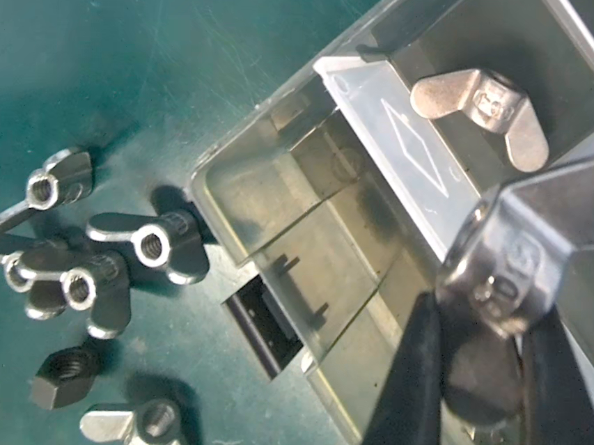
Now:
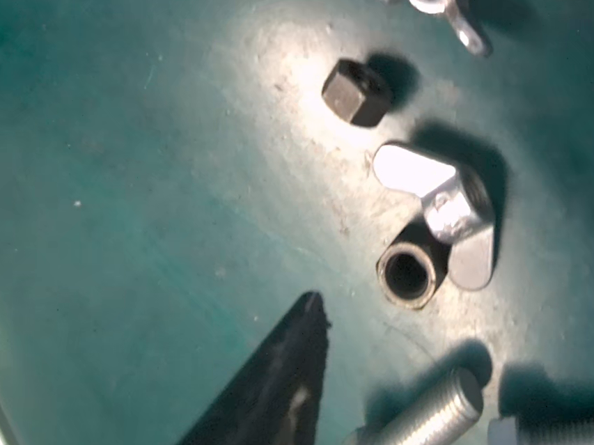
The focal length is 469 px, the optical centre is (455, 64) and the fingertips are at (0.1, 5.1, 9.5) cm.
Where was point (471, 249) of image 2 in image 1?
out of view
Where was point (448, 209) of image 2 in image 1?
out of view
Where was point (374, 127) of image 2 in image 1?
[80, 399]
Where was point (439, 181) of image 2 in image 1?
[124, 427]
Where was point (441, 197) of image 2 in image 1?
[127, 438]
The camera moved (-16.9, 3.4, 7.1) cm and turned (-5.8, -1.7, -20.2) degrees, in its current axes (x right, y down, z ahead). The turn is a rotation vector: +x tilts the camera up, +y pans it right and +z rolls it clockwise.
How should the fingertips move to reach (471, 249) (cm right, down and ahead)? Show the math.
Same point in image 1: out of view, so can't triangulate
Estimated depth ≈ 15.2 cm
Right of the camera ≈ 0.5 cm
Down from the camera ≈ 5.6 cm
From the fingertips = (right, down, depth) - fingertips = (0.5, 5.6, 15.2) - (0.1, 5.1, 9.5) = (0.4, 0.5, 5.7) cm
Between the fingers? no
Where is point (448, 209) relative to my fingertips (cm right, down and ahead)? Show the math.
Same point in image 1: out of view, so can't triangulate
Estimated depth ≈ 14.5 cm
Right of the camera ≈ -0.2 cm
Down from the camera ≈ 4.2 cm
From the fingertips = (right, down, depth) - fingertips = (-0.2, 4.2, 14.5) - (0.1, 5.1, 9.5) = (-0.3, -0.9, 5.0) cm
Between the fingers? no
